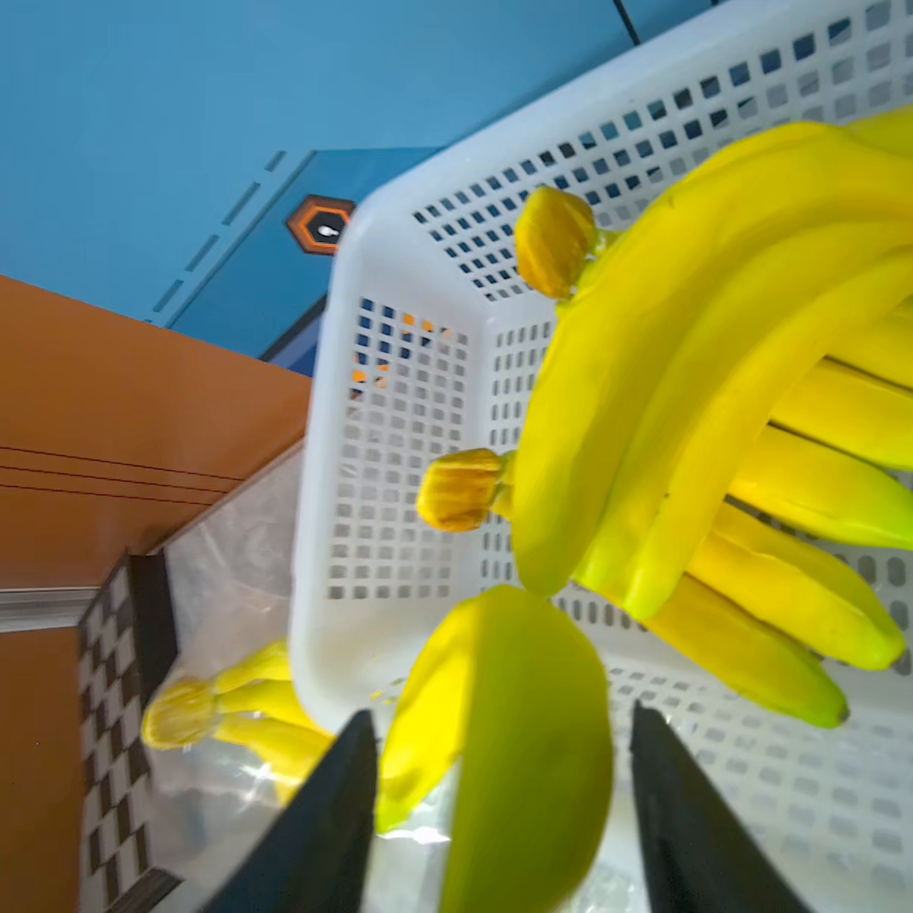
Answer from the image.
Input: right of the claw: the white basket at (408, 442)?
Output: no
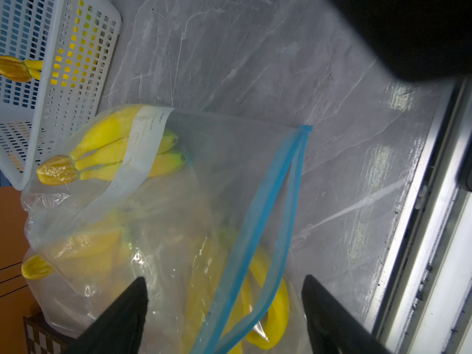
Input: right of the claw: the banana at (278, 307)?
Output: yes
